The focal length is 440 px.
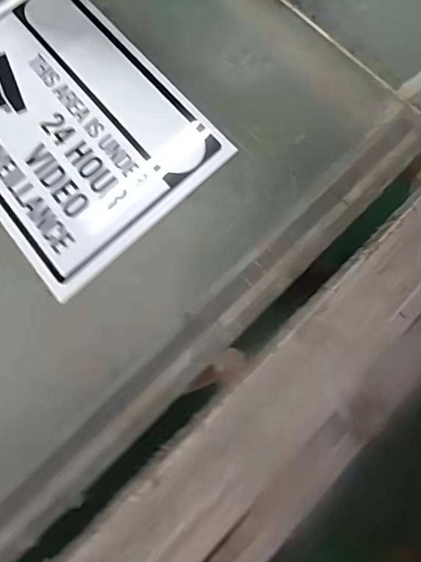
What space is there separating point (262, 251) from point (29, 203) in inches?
10.18

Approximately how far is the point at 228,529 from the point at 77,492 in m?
0.134

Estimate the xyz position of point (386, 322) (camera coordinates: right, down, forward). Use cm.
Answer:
(16.5, 2.4, 47.0)

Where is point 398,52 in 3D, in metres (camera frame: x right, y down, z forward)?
(0.237, -0.288, 0.510)

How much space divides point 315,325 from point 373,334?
0.053m

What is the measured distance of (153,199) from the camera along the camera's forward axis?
0.478 metres

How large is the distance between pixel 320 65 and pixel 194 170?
206 mm

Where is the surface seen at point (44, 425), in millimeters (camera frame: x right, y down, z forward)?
(-160, 121, 473)

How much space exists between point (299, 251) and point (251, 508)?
0.742 ft

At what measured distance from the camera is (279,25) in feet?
1.639

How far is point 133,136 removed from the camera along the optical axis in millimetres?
477

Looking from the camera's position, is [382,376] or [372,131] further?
[372,131]

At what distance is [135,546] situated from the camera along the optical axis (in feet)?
1.519

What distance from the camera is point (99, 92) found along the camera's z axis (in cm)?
47.5

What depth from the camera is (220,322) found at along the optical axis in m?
0.484

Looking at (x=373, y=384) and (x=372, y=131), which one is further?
(x=372, y=131)

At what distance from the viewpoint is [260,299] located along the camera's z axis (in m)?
0.485

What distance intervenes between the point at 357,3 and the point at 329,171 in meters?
0.239

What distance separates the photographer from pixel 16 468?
46.5cm

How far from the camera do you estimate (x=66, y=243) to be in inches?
18.47
